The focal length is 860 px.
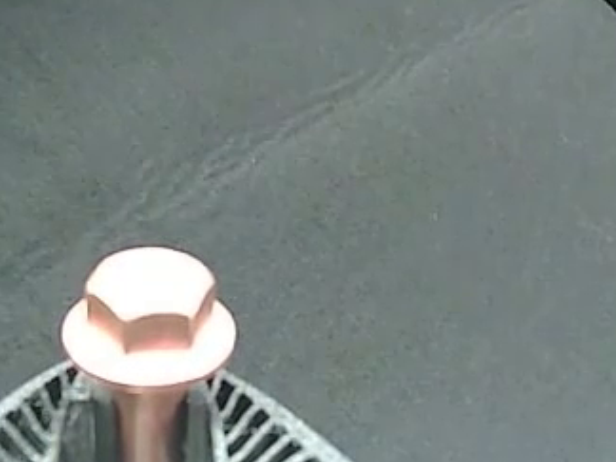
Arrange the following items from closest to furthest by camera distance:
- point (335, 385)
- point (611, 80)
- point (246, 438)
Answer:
point (246, 438) < point (335, 385) < point (611, 80)

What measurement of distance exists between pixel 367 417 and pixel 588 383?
0.415 ft

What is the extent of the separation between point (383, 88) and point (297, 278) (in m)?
0.138

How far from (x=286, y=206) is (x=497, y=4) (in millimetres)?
240

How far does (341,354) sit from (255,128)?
0.366ft

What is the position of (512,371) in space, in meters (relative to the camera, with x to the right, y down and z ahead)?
(0.089, 0.062, 0.390)

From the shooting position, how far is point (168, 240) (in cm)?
33.6

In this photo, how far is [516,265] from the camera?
1.403 ft

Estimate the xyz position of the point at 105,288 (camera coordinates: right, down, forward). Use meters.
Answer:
(-0.027, 0.008, 0.113)

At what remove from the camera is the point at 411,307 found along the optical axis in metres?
0.380

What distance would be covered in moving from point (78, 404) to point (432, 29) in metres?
0.420

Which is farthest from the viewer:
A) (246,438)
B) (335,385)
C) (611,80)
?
(611,80)

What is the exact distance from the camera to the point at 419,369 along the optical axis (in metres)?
0.364

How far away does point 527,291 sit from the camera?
0.422 metres

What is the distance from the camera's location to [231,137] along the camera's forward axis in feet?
1.250

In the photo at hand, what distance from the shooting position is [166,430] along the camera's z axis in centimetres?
11.7

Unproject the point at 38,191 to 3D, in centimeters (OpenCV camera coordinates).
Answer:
(-10.1, -1.5, 31.8)

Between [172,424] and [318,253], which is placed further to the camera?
[318,253]

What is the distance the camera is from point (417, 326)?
37.6 centimetres

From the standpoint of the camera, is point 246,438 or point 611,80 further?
point 611,80

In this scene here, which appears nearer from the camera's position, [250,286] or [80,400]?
[80,400]

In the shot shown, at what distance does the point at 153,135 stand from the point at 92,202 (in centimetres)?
4.7

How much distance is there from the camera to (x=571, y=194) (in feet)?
1.568
